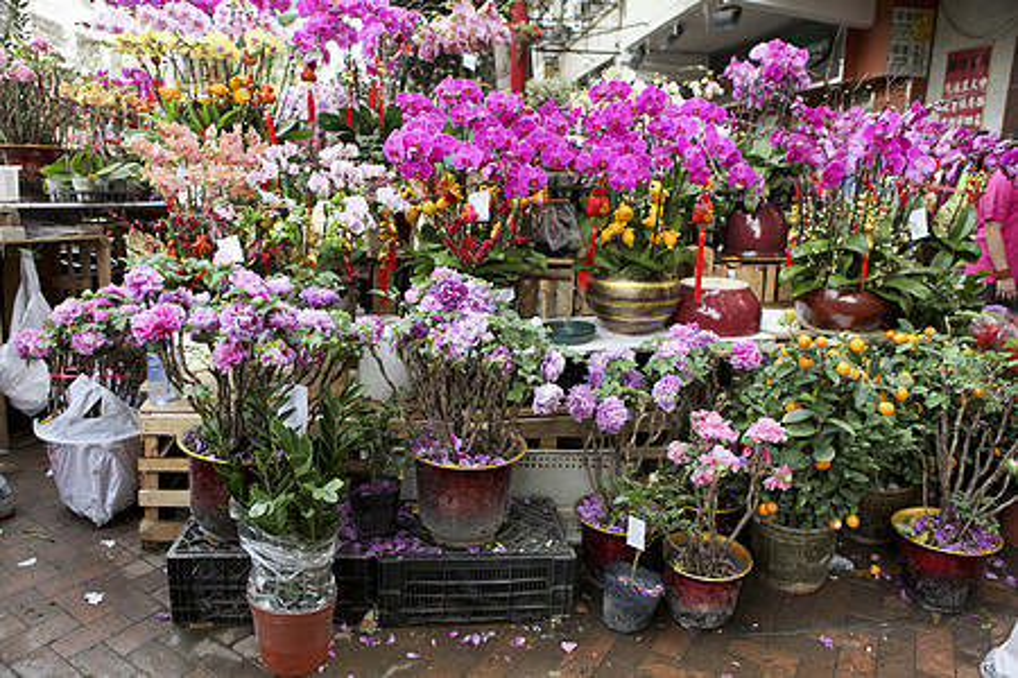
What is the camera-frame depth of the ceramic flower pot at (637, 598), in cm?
259.4
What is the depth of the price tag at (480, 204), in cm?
290.6
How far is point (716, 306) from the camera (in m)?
3.203
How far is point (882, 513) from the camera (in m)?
3.299
